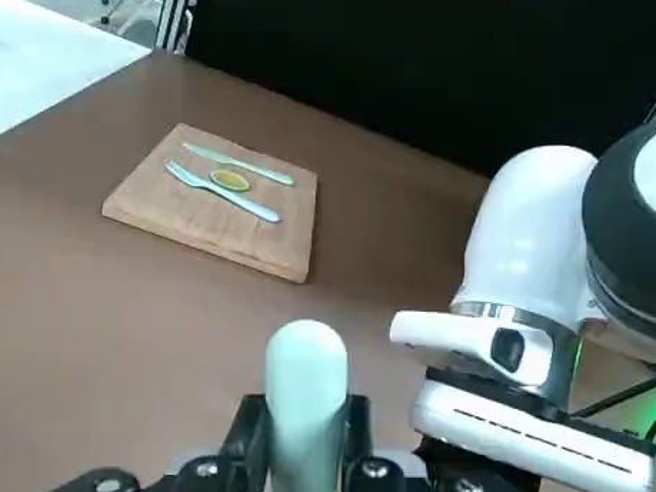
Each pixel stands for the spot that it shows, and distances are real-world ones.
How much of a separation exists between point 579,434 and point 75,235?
0.499m

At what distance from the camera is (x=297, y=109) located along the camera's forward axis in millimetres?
1276

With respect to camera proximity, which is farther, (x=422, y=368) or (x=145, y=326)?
(x=422, y=368)

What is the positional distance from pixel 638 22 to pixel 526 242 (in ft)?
3.670

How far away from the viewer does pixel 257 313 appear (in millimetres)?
569

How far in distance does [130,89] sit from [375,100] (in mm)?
564

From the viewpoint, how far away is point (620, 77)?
1253 mm

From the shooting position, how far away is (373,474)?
107mm

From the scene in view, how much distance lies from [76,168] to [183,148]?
17.0 centimetres

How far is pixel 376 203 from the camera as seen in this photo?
0.954 metres

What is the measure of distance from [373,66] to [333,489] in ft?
4.009

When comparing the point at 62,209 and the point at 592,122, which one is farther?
the point at 592,122

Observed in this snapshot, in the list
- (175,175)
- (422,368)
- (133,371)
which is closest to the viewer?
(133,371)

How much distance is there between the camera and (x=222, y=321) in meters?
0.540

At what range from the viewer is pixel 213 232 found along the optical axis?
0.644 meters

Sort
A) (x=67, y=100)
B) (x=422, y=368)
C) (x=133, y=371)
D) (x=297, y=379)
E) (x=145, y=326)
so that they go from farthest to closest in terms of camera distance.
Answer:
(x=67, y=100), (x=422, y=368), (x=145, y=326), (x=133, y=371), (x=297, y=379)

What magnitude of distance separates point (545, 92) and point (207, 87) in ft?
2.509

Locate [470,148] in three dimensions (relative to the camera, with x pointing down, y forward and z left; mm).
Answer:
(-239, 1348, -349)

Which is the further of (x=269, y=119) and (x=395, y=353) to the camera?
(x=269, y=119)

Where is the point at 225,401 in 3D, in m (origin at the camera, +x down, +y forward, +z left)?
(0.127, 0.455, 0.084)

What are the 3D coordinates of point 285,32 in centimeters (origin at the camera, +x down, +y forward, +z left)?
(-48.3, 125.0, 9.6)

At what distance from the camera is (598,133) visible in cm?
131.7

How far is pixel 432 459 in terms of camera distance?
328 millimetres
